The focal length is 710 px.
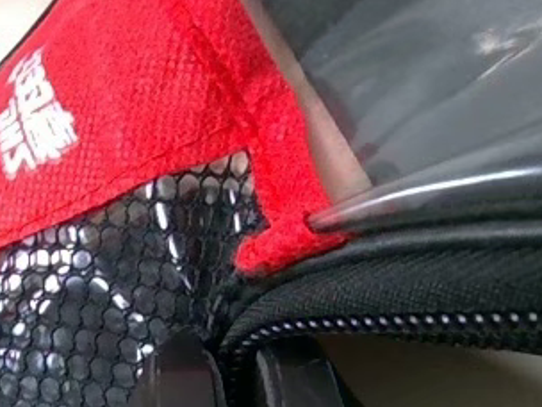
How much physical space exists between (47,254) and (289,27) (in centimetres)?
5.9

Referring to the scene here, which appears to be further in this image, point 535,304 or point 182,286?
point 182,286

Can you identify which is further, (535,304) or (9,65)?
(9,65)

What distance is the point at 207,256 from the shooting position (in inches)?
3.79

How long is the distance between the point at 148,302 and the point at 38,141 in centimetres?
3.8

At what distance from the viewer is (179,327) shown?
9.5 centimetres

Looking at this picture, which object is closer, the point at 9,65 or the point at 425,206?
the point at 425,206

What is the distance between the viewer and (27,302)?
10.8cm

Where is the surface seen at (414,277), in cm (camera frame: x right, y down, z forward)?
(1.4, 0.8, 7.5)

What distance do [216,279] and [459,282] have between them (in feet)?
0.11

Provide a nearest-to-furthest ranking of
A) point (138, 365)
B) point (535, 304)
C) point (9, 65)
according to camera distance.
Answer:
point (535, 304), point (138, 365), point (9, 65)

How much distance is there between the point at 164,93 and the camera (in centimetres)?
10.6

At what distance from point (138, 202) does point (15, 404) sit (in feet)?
0.12

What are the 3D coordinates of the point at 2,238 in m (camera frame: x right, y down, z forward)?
(-0.045, 0.006, 0.112)

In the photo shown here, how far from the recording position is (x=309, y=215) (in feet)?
0.29

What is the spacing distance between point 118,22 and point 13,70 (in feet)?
0.10

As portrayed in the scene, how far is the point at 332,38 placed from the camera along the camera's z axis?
125 mm

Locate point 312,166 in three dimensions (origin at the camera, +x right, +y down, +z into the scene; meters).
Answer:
(0.005, -0.005, 0.094)

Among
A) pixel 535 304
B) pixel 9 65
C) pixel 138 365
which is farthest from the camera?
pixel 9 65

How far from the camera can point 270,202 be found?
9.4 centimetres

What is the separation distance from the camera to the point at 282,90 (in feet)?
0.34

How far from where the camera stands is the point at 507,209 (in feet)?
0.24

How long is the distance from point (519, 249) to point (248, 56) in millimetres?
51
